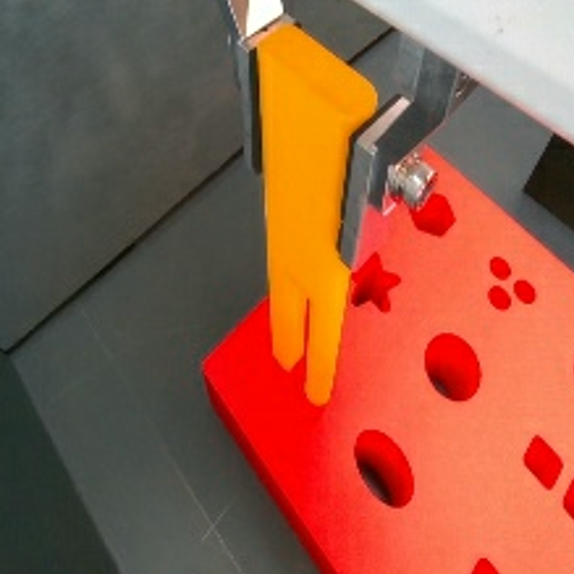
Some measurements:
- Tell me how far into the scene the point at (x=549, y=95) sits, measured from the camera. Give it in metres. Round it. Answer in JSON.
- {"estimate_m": 0.07}
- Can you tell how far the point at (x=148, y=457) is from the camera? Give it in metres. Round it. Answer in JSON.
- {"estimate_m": 0.28}
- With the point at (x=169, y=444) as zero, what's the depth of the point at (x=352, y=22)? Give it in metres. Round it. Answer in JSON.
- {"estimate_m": 0.17}
